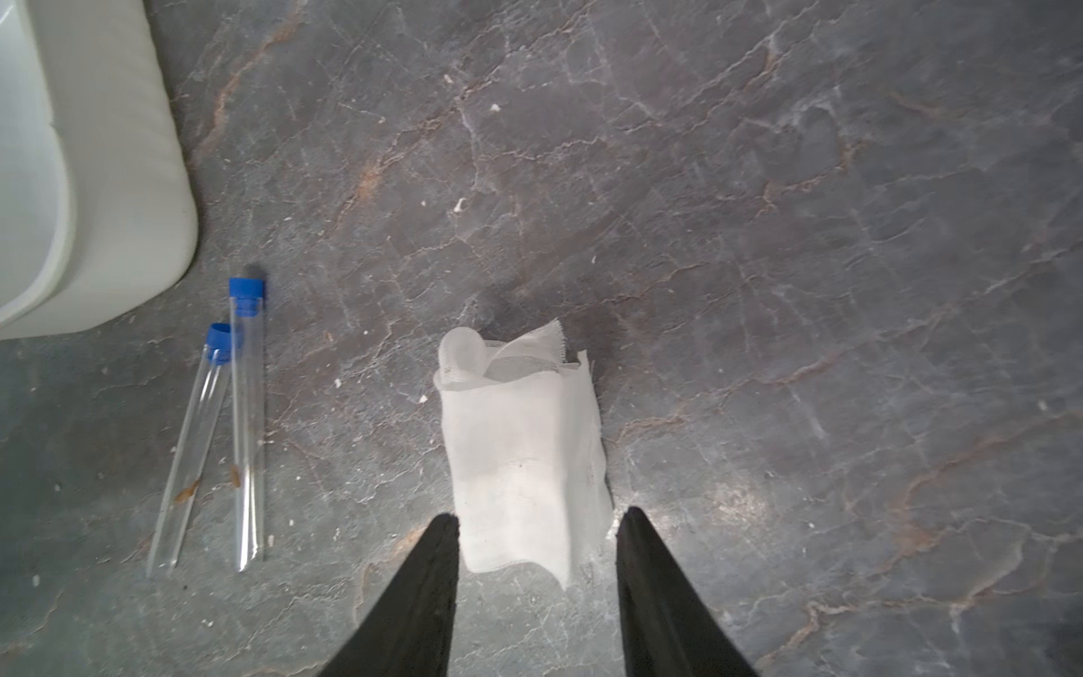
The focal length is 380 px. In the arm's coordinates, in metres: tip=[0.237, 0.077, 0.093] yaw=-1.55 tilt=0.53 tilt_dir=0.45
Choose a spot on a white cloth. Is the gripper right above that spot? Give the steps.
White cloth: pixel (516, 398)
Where the gripper would land: (568, 470)
Offset right in the picture ~ -0.019 m
Offset up in the picture ~ 0.026 m
Picture right, in the arm's axes = (cos(yaw), sin(yaw)) = (cos(-1.55), sin(-1.55)) = (0.021, -1.000)
Picture up, in the arm's axes = (-sin(yaw), cos(yaw)) = (1.000, 0.021)
Move = offset right * picture right + offset up * picture up = -0.019 * (0.021, -1.000) + 0.026 * (1.000, 0.021) = (0.026, 0.020) m
Target = tip + move = (0.237, 0.077) + (0.026, 0.020) = (0.263, 0.097) m
Length of the move = sqrt(0.026**2 + 0.020**2) = 0.033 m
Lined up (within 0.02 m)? 0.033 >= 0.02, so no
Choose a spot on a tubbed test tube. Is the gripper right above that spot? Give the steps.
Tubbed test tube: pixel (212, 377)
Where the gripper would land: (568, 470)
Offset right in the picture ~ -0.227 m
Offset up in the picture ~ 0.024 m
Picture right, in the arm's axes = (cos(yaw), sin(yaw)) = (cos(-1.55), sin(-1.55)) = (0.021, -1.000)
Picture up, in the arm's axes = (-sin(yaw), cos(yaw)) = (1.000, 0.021)
Move = offset right * picture right + offset up * picture up = -0.227 * (0.021, -1.000) + 0.024 * (1.000, 0.021) = (0.019, 0.228) m
Target = tip + move = (0.237, 0.077) + (0.019, 0.228) = (0.256, 0.305) m
Length of the move = sqrt(0.019**2 + 0.228**2) = 0.229 m
Lined up (within 0.02 m)? 0.229 >= 0.02, so no
